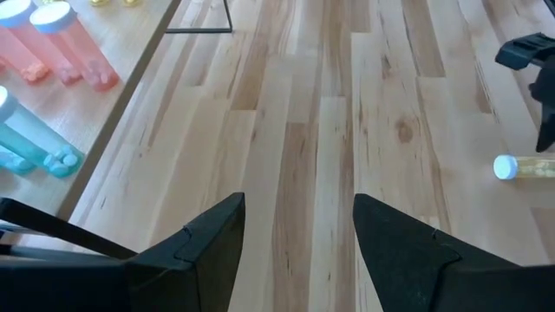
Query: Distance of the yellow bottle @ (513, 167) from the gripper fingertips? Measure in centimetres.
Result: 29.9
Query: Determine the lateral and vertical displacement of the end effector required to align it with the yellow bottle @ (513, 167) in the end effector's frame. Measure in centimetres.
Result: 23.6 to the right, then 5.3 down
